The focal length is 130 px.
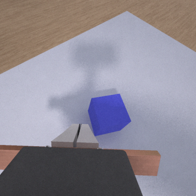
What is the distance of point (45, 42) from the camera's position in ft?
3.862

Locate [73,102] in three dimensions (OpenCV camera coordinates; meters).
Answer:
(-0.049, 0.009, 0.259)

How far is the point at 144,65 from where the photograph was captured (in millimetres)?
350

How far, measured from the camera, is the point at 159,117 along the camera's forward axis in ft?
0.915

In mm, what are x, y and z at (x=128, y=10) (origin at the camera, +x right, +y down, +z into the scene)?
(393, -1142, 1734)

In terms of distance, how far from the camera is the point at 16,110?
0.228m

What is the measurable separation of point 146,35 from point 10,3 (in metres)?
1.717

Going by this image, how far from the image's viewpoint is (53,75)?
282mm

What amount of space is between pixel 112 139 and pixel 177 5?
2585 millimetres

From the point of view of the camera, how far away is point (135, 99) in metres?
0.291

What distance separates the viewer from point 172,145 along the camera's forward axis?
0.254 metres

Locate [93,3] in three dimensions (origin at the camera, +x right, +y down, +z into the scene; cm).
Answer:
(-6.1, -120.1, 166.8)

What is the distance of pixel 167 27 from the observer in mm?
1673

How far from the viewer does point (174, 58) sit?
15.20 inches

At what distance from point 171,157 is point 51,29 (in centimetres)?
144.2

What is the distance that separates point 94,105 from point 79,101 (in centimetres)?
6.4

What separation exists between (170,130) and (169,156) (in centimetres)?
4.9
